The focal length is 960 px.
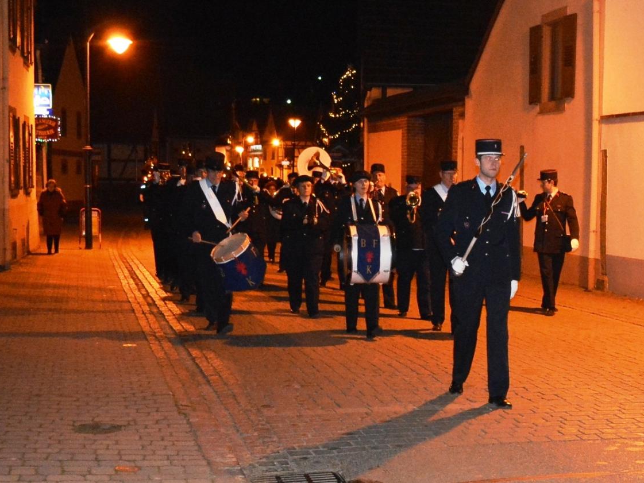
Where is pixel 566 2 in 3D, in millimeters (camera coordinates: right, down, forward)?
(4277, -4186, 16879)

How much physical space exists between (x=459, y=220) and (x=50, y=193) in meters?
17.3

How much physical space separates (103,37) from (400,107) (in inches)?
1709

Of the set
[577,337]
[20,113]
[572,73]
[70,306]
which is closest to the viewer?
[577,337]

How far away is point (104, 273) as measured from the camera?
19.0m

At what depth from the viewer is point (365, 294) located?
11.0 m

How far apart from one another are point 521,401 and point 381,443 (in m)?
1.72

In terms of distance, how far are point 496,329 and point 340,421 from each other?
1487 mm

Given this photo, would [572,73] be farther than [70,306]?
Yes

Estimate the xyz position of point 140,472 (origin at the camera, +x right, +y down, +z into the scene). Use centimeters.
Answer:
(-112, 143, 596)

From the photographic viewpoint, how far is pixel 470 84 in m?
20.8

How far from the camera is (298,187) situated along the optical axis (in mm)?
12923

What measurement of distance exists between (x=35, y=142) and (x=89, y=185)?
5260mm

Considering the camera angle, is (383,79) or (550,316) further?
(383,79)

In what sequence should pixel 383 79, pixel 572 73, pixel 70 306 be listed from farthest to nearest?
pixel 383 79
pixel 572 73
pixel 70 306

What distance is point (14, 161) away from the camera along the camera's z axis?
64.5ft

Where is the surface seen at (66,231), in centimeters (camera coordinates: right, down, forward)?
(-862, -35, 3252)

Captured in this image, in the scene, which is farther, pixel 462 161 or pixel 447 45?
pixel 447 45

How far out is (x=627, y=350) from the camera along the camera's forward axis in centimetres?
1023

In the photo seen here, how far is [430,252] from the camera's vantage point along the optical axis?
11.8m

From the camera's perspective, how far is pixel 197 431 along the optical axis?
6.99 meters

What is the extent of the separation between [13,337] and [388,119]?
17.2 meters

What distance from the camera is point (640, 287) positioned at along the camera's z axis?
14526 millimetres
